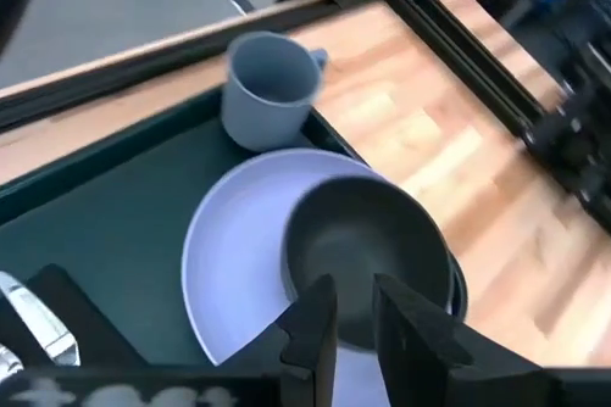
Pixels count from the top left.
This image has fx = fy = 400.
Moving straight along its axis, the tool tip reaches the level of the tray near (112, 183) after 25.5 centimetres.
Lining my fingers up with the tray near (112, 183) takes a sideways move of 20.4 centimetres left.
